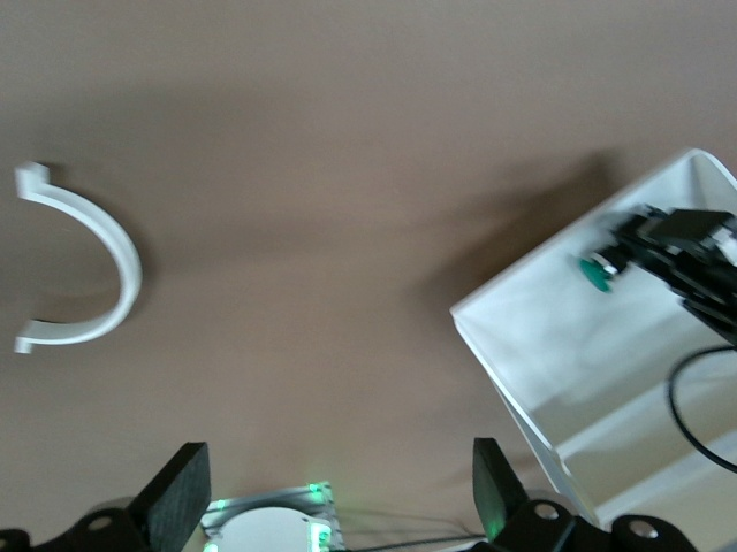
[request] The green cap at x=595, y=275 or the drawer at x=553, y=334, farther from camera?
[reply] the drawer
[request] Figure out whether the spot at x=280, y=311 or the spot at x=447, y=443 is nearer the camera.
[reply] the spot at x=280, y=311
[request] What depth would a depth sensor at the camera report for the spot at x=182, y=285? A rough figure will do.
[reply] 18 inches
[request] Distance of the spot at x=199, y=320 from the lens? A rough figure will do.
[reply] 19 inches
